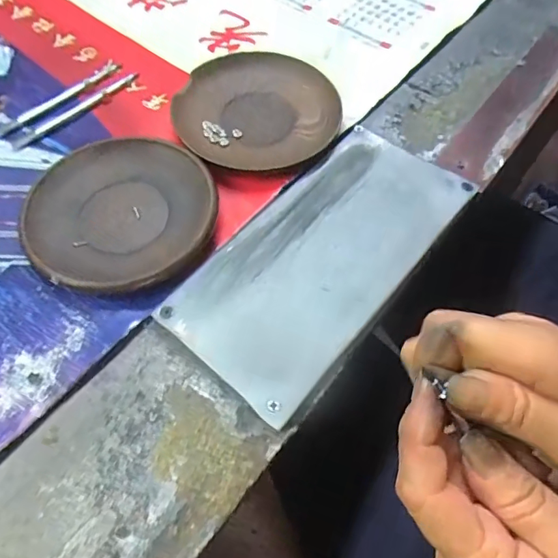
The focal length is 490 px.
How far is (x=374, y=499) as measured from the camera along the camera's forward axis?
0.367 m

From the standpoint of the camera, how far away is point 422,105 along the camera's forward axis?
14.49 inches

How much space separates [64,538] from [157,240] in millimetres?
163

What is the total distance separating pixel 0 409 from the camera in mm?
247

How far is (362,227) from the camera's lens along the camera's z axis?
30.0cm

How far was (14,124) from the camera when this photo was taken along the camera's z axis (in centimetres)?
34.8

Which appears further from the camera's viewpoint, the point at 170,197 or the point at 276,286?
the point at 170,197

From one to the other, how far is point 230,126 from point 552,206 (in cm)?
101.3

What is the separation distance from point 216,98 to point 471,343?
255 mm

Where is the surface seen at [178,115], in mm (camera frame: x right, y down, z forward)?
(-70, -114, 338)

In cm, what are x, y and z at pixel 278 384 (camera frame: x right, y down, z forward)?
(0.0, 5.5, 25.0)

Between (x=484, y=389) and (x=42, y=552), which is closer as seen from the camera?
(x=484, y=389)

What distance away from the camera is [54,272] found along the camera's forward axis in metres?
0.270

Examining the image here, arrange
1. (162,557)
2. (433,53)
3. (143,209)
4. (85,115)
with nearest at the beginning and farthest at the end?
(162,557) < (143,209) < (85,115) < (433,53)

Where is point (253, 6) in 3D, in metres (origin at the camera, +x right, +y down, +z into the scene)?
(-0.022, -0.240, 0.428)

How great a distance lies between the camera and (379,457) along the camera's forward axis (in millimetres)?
375

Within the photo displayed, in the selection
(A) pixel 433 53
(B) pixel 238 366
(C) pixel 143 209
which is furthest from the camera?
(A) pixel 433 53

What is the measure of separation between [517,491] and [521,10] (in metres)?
0.412

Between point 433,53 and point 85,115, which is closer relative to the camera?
point 85,115

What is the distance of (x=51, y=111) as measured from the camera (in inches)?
13.93

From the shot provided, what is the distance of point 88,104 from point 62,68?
5.9cm

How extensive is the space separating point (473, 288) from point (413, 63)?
18.7 cm

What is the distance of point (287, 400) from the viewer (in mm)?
246
